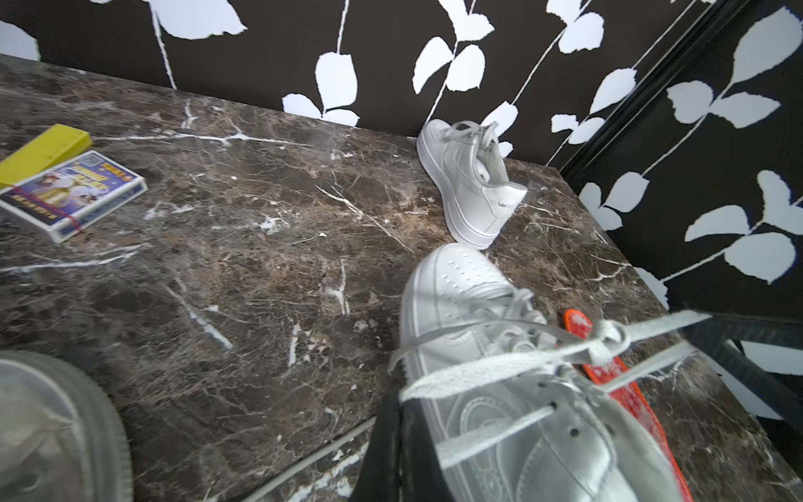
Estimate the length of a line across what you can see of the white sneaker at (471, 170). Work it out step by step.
Physical span ≈ 18.7 cm
Endpoints: (453, 125), (498, 234)
Apparent span = √((498 − 453)² + (234 − 125)²) = 118 px
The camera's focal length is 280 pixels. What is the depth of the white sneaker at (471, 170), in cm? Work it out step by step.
Depth = focal length × physical span / apparent span = 280 × 18.7 / 118 = 44.4 cm
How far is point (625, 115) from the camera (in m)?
0.677
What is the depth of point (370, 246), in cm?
37.9
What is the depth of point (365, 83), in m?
0.501
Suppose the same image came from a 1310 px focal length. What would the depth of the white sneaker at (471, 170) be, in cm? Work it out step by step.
Depth = focal length × physical span / apparent span = 1310 × 18.7 / 118 = 207.6 cm
